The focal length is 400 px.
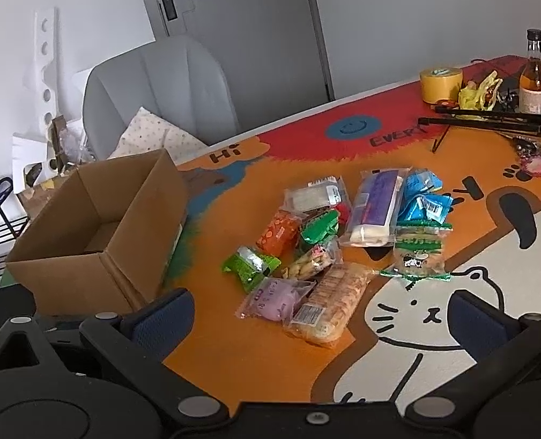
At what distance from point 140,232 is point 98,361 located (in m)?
0.33

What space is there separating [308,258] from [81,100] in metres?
1.86

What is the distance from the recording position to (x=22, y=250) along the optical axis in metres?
0.40

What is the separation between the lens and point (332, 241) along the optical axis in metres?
0.37

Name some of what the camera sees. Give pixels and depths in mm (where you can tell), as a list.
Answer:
- black wire rack (494,121)
- yellow tape roll (441,86): 613 mm
- biscuit pack (333,303): 326 mm
- purple packet (274,298): 348 mm
- small glass bottle (534,78)

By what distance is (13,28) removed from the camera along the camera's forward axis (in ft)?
5.04

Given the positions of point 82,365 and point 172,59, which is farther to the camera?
point 172,59

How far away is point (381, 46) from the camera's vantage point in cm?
150.1

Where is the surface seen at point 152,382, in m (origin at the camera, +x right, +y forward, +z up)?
(-0.022, 0.066, -0.029)

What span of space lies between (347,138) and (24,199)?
1.73 m

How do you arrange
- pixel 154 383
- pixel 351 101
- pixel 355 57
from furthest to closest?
pixel 355 57 → pixel 351 101 → pixel 154 383

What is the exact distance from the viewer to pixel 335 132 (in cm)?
64.0

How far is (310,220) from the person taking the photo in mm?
435

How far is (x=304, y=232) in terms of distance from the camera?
0.38 metres

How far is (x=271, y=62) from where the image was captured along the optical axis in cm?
206.4

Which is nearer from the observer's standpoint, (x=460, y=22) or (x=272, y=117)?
(x=460, y=22)

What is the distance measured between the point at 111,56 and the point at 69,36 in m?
0.25

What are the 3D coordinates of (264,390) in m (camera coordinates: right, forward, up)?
(-0.008, 0.301, -0.137)
